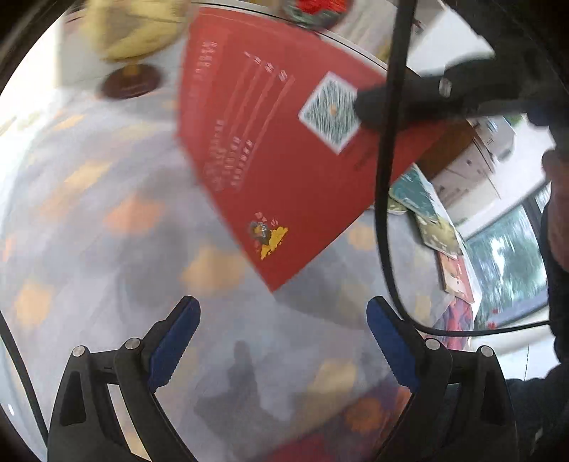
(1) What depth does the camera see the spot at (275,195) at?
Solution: 130mm
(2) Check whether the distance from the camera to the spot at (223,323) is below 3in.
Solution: no
